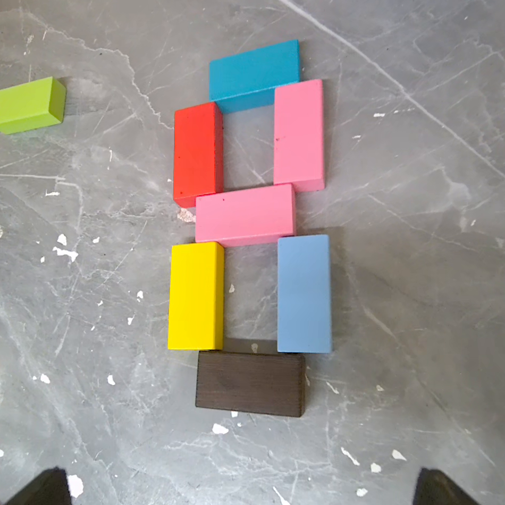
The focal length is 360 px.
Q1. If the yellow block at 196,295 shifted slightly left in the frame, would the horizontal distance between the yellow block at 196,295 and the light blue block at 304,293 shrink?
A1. no

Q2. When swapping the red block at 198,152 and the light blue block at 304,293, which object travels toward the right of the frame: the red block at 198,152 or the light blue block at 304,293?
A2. the red block

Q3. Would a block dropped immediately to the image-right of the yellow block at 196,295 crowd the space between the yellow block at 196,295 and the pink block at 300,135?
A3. yes

